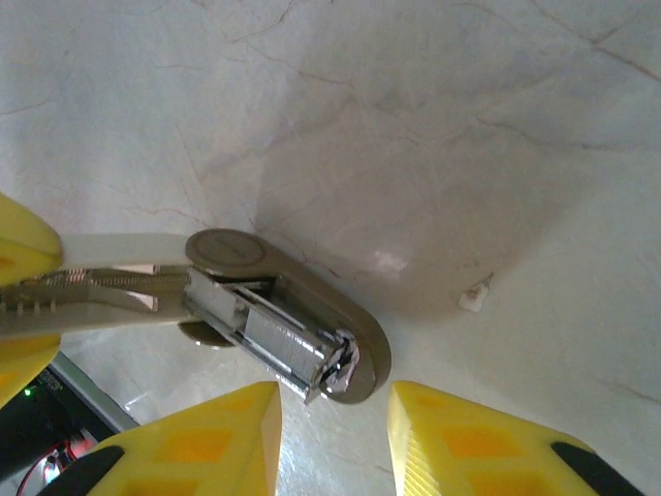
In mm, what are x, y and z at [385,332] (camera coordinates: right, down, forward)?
(16, 23, 111)

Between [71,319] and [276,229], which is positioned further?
[276,229]

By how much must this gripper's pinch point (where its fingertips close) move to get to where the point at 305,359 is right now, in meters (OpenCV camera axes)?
(-0.006, -0.008, 0.006)

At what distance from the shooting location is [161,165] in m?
0.148

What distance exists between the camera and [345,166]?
0.102 meters

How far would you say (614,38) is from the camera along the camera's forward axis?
65mm

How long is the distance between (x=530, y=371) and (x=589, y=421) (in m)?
0.015

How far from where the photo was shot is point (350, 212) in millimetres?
106

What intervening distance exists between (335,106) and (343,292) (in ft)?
0.165

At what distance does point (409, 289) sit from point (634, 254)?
1.84 inches

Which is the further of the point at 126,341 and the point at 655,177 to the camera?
the point at 126,341

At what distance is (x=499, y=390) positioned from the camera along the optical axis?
0.097 meters

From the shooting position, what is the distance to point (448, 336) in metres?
0.100

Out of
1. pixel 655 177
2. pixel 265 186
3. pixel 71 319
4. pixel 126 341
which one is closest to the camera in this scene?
pixel 655 177

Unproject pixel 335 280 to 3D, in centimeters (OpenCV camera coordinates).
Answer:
(0.3, 0.9, 11.6)

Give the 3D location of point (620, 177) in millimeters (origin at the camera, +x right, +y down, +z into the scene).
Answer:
(52, -13, 70)

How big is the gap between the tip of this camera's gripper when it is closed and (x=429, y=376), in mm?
30

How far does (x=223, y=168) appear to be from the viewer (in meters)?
0.129

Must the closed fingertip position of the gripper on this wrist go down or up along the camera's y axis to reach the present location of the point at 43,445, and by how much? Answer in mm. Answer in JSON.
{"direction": "down", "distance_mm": 111}

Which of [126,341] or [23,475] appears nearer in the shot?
[126,341]

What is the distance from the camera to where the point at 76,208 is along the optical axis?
0.200 meters

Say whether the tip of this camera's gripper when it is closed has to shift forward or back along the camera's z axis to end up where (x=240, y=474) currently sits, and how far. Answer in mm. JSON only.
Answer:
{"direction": "back", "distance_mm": 36}

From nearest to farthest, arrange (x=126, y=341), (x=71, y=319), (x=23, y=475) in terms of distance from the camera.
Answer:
(x=71, y=319)
(x=126, y=341)
(x=23, y=475)

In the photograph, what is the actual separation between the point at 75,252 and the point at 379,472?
111 mm

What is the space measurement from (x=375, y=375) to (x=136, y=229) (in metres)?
0.123

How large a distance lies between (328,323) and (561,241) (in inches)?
2.26

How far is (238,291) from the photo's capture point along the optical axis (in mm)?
109
